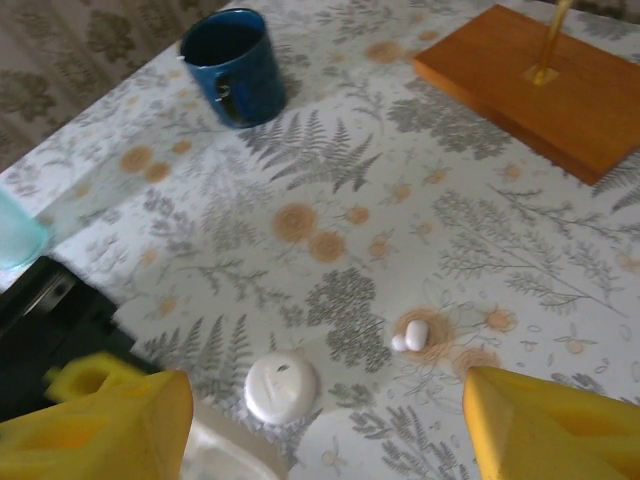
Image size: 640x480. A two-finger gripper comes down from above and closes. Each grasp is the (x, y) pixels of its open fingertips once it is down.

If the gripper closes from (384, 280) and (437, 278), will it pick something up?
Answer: No

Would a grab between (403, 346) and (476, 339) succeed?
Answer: No

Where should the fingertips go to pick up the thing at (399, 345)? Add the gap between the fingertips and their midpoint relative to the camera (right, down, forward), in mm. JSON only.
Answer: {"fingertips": [[377, 336], [443, 338]], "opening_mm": 46, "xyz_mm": [62, 70, 279]}

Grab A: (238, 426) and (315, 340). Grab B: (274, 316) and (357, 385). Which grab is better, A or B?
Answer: A

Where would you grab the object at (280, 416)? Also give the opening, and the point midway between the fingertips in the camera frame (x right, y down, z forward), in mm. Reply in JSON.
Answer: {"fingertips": [[256, 436], [308, 344]], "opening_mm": 71, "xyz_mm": [-28, 105, 276]}

